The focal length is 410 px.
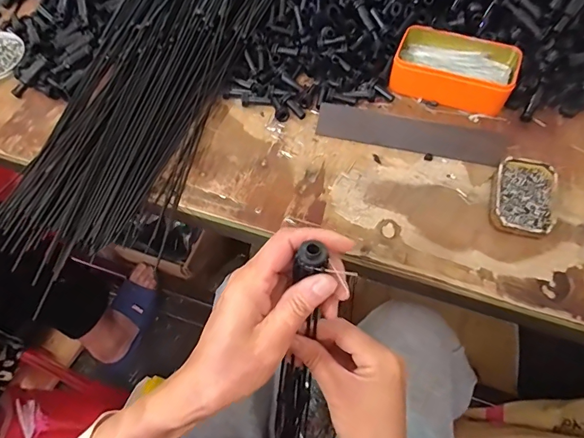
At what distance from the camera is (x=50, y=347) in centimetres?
111.1

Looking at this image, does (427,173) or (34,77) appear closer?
(427,173)

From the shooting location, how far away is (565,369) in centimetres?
96.3

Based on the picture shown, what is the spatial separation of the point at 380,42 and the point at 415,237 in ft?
0.906

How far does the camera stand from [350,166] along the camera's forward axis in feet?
1.590

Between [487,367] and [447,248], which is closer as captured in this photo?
[447,248]

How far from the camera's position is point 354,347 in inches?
12.32

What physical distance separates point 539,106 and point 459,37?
5.19 inches

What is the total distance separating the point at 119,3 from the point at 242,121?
29.4 centimetres

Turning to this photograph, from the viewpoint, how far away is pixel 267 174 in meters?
0.487

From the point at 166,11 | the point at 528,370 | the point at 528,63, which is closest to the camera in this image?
the point at 528,63

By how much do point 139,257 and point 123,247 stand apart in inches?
1.87

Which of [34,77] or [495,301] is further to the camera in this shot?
[34,77]

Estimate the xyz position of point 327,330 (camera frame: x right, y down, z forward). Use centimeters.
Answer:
(2.8, 8.9, 32.4)

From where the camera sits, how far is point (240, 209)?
0.462 metres

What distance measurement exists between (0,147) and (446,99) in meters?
0.575

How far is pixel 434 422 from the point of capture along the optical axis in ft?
1.426

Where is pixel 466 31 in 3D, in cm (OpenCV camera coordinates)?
(22.0, -23.7, 51.1)

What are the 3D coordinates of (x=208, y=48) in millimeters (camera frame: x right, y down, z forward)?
(-108, -221, 525)

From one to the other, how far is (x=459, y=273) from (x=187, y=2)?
0.486 meters

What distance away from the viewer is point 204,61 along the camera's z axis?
51.9 cm

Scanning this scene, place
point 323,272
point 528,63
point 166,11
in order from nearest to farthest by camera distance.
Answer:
point 323,272 → point 528,63 → point 166,11

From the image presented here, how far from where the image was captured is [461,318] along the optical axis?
1069mm
